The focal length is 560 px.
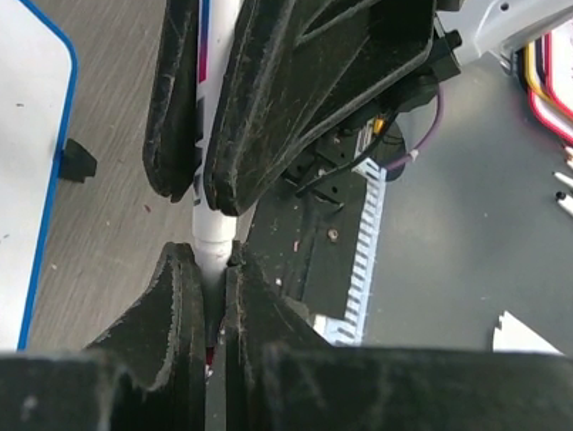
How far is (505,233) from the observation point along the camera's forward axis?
663 mm

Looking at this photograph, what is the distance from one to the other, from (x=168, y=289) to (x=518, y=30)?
397mm

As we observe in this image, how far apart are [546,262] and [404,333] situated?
0.270 metres

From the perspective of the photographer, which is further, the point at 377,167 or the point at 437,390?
the point at 377,167

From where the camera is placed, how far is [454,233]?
0.609 m

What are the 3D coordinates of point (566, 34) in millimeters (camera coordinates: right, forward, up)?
(416, 864, 271)

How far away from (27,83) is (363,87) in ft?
0.881

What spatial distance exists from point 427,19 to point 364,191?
39.9 centimetres

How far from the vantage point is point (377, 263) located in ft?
1.726

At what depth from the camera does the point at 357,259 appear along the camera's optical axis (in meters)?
0.511

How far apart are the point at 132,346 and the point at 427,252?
51.9 cm

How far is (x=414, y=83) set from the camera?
1.431 feet

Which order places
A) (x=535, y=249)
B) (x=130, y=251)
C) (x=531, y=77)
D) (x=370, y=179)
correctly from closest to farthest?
(x=130, y=251)
(x=370, y=179)
(x=535, y=249)
(x=531, y=77)

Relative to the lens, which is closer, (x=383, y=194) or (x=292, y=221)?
(x=292, y=221)

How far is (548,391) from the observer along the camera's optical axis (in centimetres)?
3.6

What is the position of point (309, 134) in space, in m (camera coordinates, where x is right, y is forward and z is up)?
(0.005, 0.132, 0.019)

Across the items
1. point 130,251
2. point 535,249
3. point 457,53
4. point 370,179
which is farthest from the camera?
point 535,249

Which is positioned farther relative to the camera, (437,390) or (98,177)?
(98,177)

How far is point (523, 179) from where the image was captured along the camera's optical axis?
724 mm

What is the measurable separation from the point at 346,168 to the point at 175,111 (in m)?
0.418

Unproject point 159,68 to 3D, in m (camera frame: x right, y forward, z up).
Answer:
(-0.027, 0.116, 0.031)

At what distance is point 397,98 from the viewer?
1.473 feet

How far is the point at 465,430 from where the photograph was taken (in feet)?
0.111
